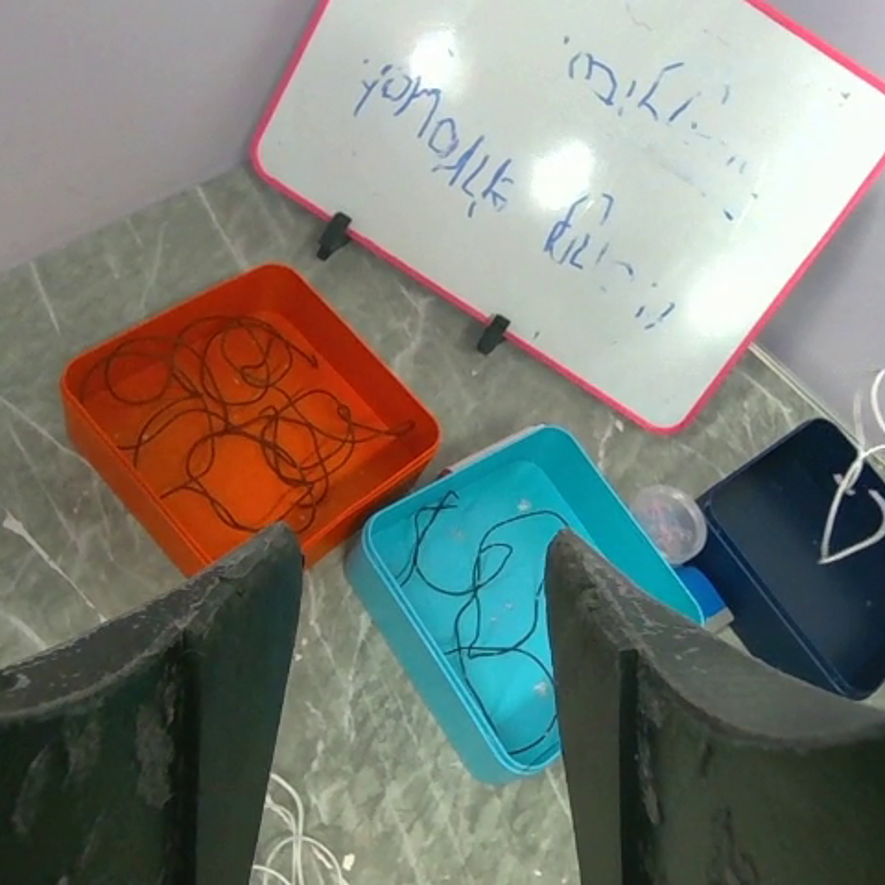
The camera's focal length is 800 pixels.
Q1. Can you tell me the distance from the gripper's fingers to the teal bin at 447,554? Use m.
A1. 0.422 metres

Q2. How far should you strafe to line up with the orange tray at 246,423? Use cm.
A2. left 14.3 centimetres

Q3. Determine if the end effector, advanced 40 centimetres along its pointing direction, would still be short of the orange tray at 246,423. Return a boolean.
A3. false

